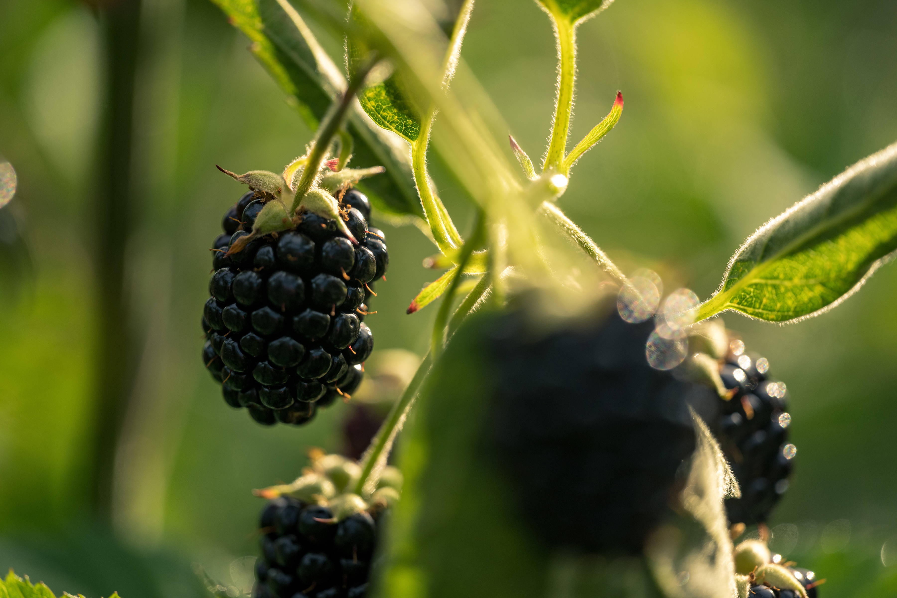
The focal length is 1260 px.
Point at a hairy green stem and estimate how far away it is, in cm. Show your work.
Location: (330, 131)
Opposite edges: (291, 211), (375, 55)
Apparent span = sqrt((375 - 291)**2 + (211 - 55)**2) = 177 px
Physical span ~ 1.7 cm
Depth = focal length * physical span / apparent span = 1260 * 1.7 / 177 = 12.1 cm
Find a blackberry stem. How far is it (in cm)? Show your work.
Location: (561, 93)
Opposite edges: (558, 170), (567, 20)
Apparent span = sqrt((567 - 558)**2 + (170 - 20)**2) = 150 px
Physical span ~ 1.5 cm
Depth = focal length * physical span / apparent span = 1260 * 1.5 / 150 = 12.6 cm
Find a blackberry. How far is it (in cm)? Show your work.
Location: (589, 429)
Opposite edges: (521, 311), (634, 551)
Apparent span = sqrt((634 - 521)**2 + (551 - 311)**2) = 265 px
Physical span ~ 2.2 cm
Depth = focal length * physical span / apparent span = 1260 * 2.2 / 265 = 10.5 cm
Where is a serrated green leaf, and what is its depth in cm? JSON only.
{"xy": [391, 109], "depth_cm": 13.7}
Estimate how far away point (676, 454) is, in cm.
10.4
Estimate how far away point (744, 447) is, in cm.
14.7
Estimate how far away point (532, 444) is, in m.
0.103
